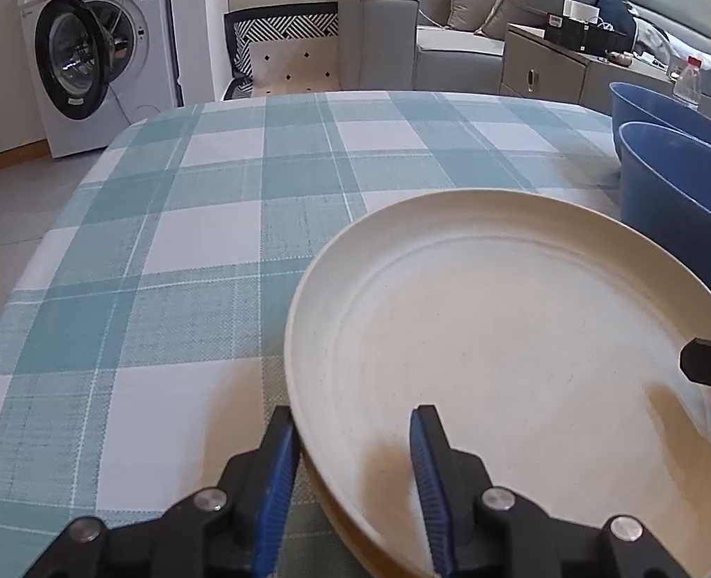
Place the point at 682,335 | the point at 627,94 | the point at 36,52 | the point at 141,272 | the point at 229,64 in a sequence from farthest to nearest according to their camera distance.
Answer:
the point at 229,64
the point at 36,52
the point at 627,94
the point at 141,272
the point at 682,335

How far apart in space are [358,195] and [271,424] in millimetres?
231

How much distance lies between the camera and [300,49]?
1.85 meters

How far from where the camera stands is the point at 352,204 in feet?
0.99

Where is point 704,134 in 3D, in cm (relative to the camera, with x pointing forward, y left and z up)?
(34.1, -39.2, 17.9)

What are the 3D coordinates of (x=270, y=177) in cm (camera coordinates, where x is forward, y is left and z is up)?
(33.3, 6.8, 9.0)

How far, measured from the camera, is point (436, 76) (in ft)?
4.23

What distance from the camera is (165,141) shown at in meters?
0.40

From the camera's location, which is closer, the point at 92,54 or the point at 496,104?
the point at 496,104

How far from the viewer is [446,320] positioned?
0.18m

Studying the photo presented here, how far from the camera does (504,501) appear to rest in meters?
0.07

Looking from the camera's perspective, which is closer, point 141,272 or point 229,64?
point 141,272

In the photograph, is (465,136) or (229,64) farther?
(229,64)

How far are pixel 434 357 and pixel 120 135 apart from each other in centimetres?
45.2

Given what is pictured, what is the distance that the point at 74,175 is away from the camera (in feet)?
4.44

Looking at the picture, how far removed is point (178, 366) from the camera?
194mm

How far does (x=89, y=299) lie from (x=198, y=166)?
171 mm

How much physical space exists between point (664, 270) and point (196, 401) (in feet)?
0.78

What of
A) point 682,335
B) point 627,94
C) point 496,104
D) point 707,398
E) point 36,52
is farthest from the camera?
point 36,52

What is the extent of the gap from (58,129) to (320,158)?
1.63m

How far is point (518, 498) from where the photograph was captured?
7.4cm

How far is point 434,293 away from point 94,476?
17.3 centimetres

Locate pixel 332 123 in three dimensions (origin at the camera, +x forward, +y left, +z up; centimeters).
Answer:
(42.3, 2.4, 17.2)
